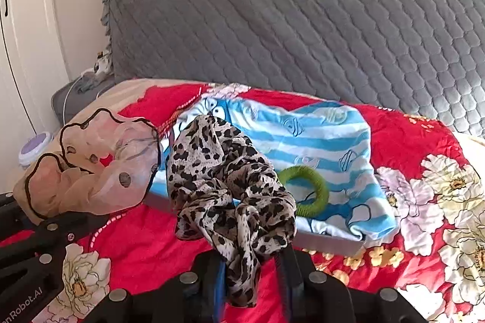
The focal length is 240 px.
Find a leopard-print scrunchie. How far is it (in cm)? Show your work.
Position in the image: (214, 166)
Edges: (189, 240), (274, 171)
Apparent size = sqrt((274 - 189)^2 + (240 - 171)^2) = 109 px
Actual size ≈ 5.6 cm
Distance = focal length * actual size / apparent size = 240 * 5.6 / 109 = 12.3 cm
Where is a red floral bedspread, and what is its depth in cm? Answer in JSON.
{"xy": [443, 259], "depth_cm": 21.1}
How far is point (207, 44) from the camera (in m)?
0.58
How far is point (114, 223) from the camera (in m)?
0.29
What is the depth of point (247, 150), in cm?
13.4
